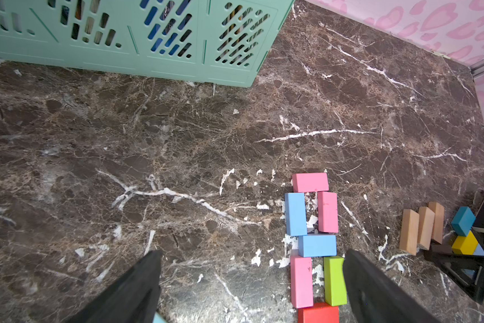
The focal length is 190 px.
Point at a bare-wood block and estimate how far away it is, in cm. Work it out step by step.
Pixel: (422, 227)
Edges: (425, 248), (427, 207)
Size in pixels = sqrt((427 - 425)**2 + (248 - 207)**2) = 41 px
Physical size ~ 7.6 cm
Distance from the camera = focal length * physical size / size in pixels = 190 * 7.6 / 41 = 35.2 cm
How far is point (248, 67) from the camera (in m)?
0.281
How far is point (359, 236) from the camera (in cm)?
33.8
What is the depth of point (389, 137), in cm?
41.4
